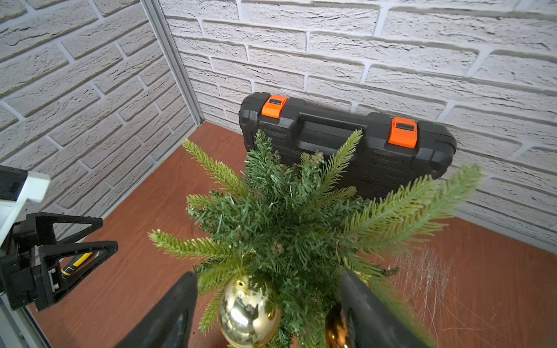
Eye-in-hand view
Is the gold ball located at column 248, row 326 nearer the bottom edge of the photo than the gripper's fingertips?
Yes.
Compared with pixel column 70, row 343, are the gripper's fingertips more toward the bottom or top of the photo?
The gripper's fingertips are closer to the top edge than pixel column 70, row 343.
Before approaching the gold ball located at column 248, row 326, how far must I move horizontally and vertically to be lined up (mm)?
Slide 18 mm left and 93 mm down.
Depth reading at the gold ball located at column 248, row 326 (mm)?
About 162 mm.
